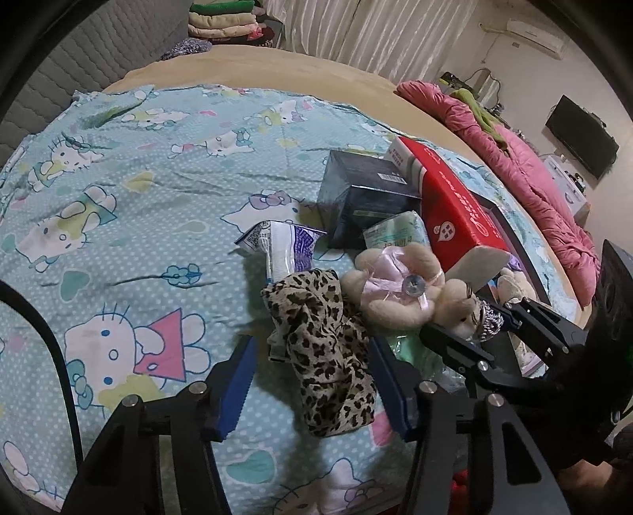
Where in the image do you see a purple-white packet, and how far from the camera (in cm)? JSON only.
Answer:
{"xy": [285, 242], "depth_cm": 16.2}

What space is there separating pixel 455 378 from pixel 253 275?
0.580ft

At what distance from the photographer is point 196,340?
13.8cm

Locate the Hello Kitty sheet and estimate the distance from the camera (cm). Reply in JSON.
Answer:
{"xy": [131, 190], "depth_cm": 18.3}

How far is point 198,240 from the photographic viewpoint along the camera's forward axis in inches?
7.04

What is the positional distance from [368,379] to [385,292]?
0.058 meters

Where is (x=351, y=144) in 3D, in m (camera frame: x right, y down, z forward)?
(0.063, -0.226, 0.370)

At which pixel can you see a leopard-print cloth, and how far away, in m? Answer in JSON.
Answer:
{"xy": [321, 345], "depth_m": 0.118}

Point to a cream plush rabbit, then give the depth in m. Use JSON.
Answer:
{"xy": [400, 289], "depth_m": 0.150}

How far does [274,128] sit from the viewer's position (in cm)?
33.0

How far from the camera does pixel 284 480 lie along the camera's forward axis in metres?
0.105

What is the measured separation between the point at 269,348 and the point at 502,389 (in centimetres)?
14.4

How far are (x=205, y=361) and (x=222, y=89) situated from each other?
1.725ft

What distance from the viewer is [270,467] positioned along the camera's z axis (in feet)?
0.352

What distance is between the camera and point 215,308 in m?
0.154

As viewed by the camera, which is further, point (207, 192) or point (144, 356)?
point (207, 192)

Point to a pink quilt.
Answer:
[526, 174]

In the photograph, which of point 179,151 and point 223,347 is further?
point 179,151

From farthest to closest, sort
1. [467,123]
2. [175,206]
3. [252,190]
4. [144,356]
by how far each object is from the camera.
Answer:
[467,123] → [252,190] → [175,206] → [144,356]

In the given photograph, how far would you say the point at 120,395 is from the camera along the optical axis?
0.101 metres

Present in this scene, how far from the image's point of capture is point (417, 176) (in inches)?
8.30

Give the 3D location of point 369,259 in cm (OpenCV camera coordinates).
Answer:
(3.9, -1.2, 17.0)
